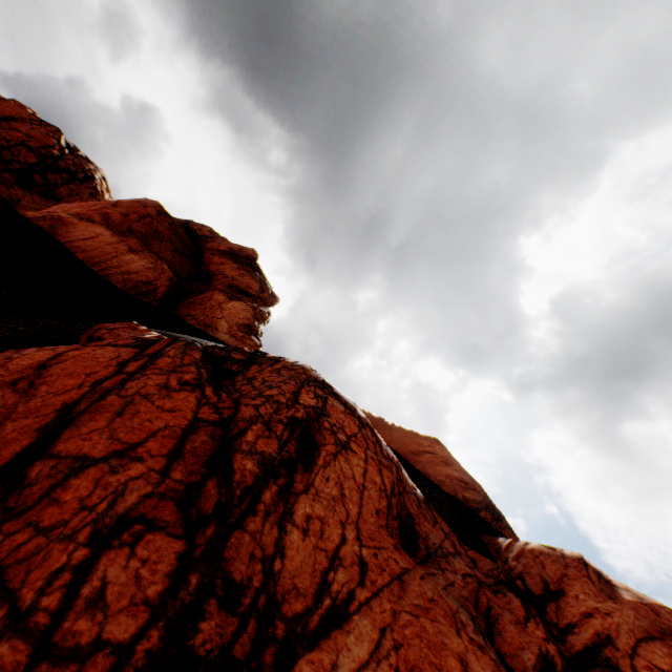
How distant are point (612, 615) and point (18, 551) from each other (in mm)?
6459

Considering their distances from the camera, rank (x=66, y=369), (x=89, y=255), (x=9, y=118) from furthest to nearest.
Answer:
(x=9, y=118), (x=89, y=255), (x=66, y=369)

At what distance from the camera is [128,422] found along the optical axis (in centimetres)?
355

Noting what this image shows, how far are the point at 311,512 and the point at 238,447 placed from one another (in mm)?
1081

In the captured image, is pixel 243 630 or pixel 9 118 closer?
pixel 243 630

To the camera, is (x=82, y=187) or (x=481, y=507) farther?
(x=82, y=187)

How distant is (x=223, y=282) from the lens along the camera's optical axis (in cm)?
1884

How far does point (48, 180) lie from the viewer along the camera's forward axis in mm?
27891

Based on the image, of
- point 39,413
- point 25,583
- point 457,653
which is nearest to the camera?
point 25,583

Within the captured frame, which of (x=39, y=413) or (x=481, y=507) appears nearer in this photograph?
(x=39, y=413)

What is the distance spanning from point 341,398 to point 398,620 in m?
2.72

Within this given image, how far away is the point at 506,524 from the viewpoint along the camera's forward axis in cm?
865

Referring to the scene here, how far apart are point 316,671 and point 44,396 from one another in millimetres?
4147

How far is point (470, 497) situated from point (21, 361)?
9075 millimetres

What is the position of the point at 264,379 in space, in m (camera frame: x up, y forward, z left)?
(-0.64, 4.96, 1.06)

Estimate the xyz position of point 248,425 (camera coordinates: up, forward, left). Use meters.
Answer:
(-1.03, 3.86, 1.01)

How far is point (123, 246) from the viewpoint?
15.8m

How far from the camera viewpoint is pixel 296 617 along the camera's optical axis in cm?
307

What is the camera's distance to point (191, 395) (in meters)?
3.98

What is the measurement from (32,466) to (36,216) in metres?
16.6

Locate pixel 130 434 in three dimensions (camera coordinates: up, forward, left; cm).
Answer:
(-100, 344, 210)

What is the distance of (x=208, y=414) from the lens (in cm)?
388

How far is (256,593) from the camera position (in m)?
2.96
